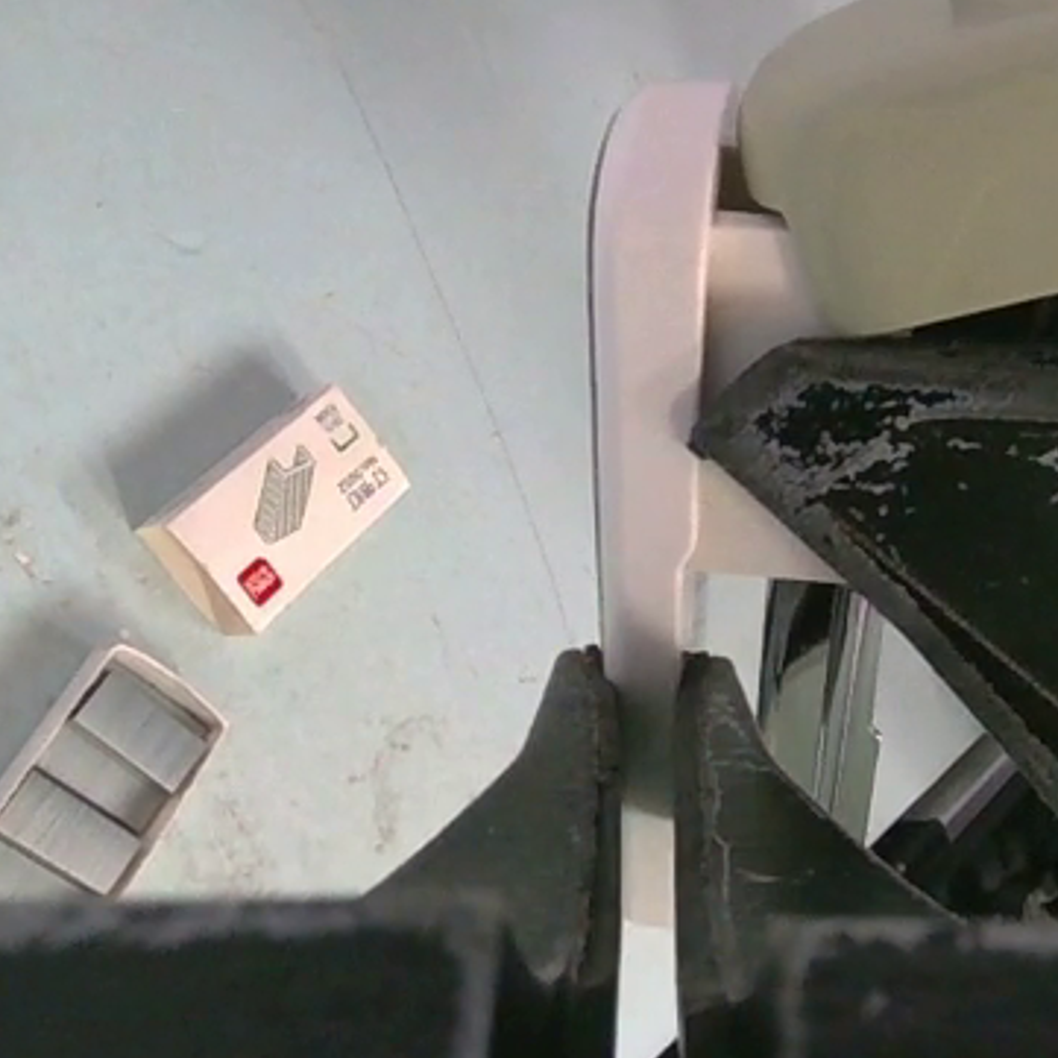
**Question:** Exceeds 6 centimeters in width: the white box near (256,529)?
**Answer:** no

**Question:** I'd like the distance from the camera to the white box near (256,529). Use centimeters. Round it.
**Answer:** approx. 27 centimeters

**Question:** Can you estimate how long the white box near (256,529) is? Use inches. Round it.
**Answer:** approx. 2 inches

